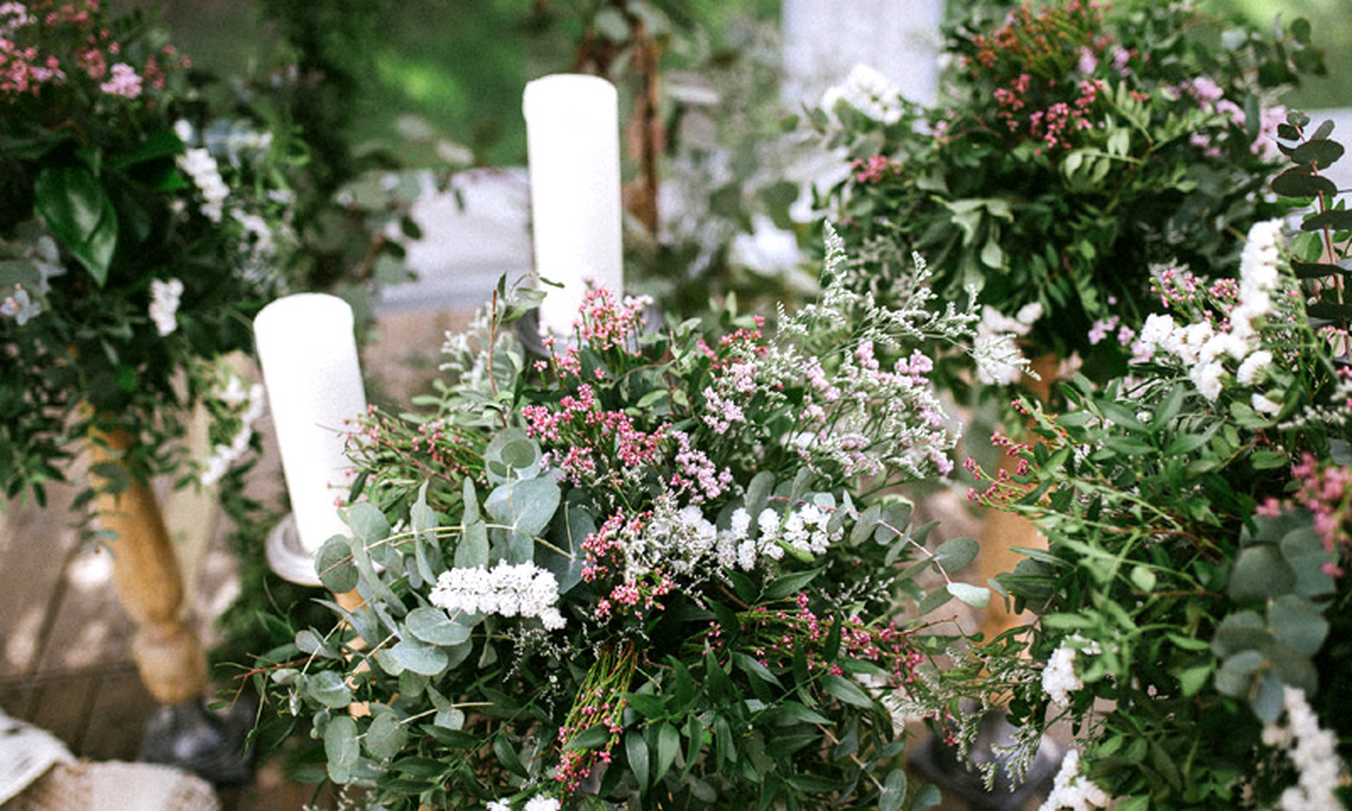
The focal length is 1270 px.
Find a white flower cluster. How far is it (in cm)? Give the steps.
Pixel: (1239, 332)
Opposite edges: (1193, 384), (1280, 222)
Span in the image = sqrt((1280 - 1193)**2 + (384 - 222)**2) = 184 px
Actual span ~ 10.3 cm
Depth = focal length * actual span / span in the image = 1270 * 10.3 / 184 = 71.1 cm
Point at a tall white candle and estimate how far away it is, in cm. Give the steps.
Pixel: (573, 190)
Opposite edges: (570, 75), (570, 332)
Span in the image = 332 - 75 = 257 px
Actual span ~ 18.5 cm
Depth = focal length * actual span / span in the image = 1270 * 18.5 / 257 = 91.4 cm
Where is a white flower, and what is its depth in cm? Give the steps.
Pixel: (501, 592)
Opposite edges: (433, 587), (558, 597)
Span in the image = sqrt((558 - 433)**2 + (597 - 587)**2) = 125 px
Actual span ~ 7.1 cm
Depth = focal length * actual span / span in the image = 1270 * 7.1 / 125 = 72.1 cm
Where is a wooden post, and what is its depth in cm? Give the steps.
Pixel: (1011, 524)
Opposite edges: (987, 639), (1045, 355)
Span in the image = sqrt((1045 - 987)**2 + (639 - 355)**2) = 290 px
Actual span ~ 26.4 cm
Depth = focal length * actual span / span in the image = 1270 * 26.4 / 290 = 115.6 cm
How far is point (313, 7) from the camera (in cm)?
149.1
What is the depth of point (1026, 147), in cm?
93.6
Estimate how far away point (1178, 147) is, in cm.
94.3
